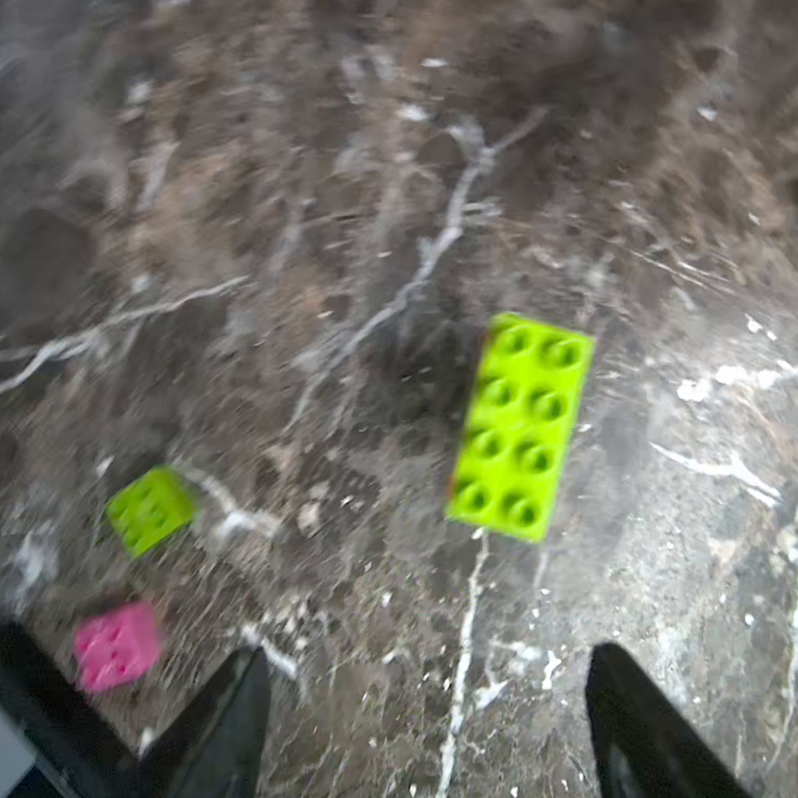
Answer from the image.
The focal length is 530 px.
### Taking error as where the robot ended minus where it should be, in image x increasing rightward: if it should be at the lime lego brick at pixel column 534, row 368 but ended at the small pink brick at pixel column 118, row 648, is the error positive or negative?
negative

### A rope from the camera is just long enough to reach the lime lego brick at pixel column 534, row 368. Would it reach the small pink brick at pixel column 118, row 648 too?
no

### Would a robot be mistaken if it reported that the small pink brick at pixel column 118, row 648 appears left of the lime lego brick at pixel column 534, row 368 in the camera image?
no

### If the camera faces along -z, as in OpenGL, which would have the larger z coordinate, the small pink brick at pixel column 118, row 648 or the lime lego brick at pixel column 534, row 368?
the lime lego brick

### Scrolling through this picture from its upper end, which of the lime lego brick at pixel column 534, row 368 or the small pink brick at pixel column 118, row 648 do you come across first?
the lime lego brick

